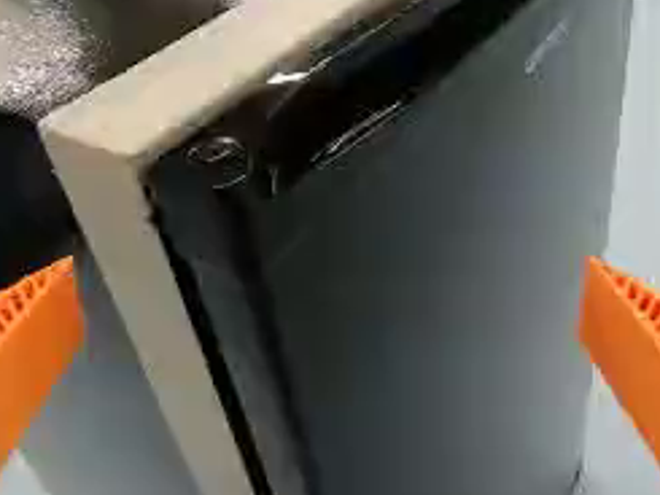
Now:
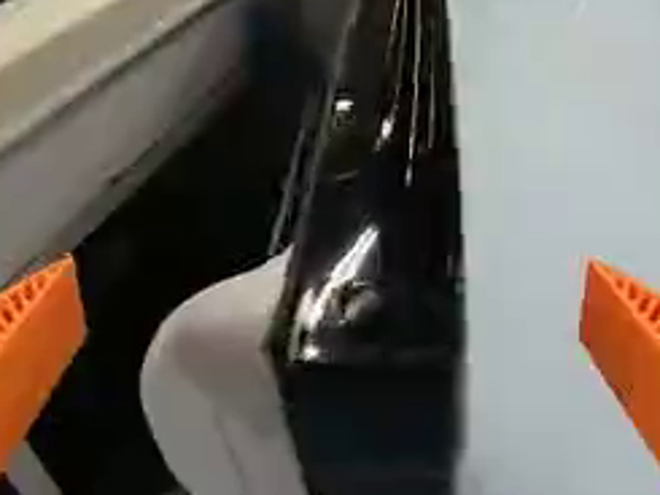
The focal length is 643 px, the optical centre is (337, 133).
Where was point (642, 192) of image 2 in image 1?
out of view
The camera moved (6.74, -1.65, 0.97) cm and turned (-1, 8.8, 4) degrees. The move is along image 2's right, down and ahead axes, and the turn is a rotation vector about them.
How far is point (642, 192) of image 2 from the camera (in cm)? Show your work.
Match in image 1: out of view, so can't triangulate
Depth ≈ 131.6 cm
